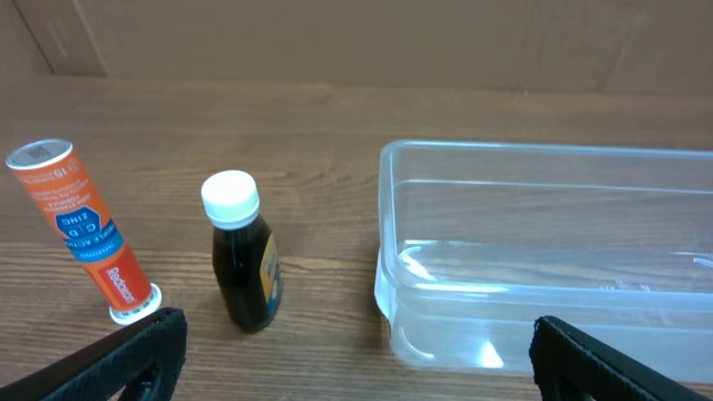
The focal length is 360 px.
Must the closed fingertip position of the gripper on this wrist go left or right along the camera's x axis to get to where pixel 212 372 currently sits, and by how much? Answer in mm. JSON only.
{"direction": "left", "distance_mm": 93}

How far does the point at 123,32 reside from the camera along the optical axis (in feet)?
1.793

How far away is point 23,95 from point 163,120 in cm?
25.0

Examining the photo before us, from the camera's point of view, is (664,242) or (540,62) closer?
(664,242)

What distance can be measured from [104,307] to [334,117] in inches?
13.53

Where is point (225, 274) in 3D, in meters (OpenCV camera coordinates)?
(-0.079, 0.044, 0.217)

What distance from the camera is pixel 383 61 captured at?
56.0cm

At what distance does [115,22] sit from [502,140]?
58.7 cm

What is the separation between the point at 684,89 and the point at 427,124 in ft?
1.449

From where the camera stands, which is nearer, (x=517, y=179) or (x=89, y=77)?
(x=517, y=179)

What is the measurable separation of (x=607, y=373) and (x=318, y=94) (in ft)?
1.772

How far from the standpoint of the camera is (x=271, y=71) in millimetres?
578

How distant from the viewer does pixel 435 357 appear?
0.233 metres

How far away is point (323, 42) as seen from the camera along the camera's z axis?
0.544 m

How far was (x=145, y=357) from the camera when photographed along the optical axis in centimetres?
7.9

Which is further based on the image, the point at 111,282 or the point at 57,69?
the point at 57,69

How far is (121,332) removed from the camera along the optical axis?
0.251 feet

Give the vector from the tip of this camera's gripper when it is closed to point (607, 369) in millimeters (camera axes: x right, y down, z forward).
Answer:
(48, -2, -28)

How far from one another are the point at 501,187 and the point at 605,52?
1.414ft

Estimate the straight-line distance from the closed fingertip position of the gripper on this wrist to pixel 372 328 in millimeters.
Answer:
174

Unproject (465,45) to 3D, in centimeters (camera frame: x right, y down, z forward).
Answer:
(16.1, -23.5, 54.0)

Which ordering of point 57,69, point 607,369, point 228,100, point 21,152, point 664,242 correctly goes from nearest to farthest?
1. point 607,369
2. point 21,152
3. point 664,242
4. point 228,100
5. point 57,69

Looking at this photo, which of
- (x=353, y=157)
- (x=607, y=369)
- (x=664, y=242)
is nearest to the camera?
(x=607, y=369)

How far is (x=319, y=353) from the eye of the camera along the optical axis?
9.59 inches

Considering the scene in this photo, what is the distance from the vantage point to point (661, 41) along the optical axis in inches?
20.74

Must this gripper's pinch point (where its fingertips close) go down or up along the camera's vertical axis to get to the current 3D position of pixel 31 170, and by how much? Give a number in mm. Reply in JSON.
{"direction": "up", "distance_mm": 49}

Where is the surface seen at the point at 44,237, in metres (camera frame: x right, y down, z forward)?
(-0.279, 0.032, 0.318)
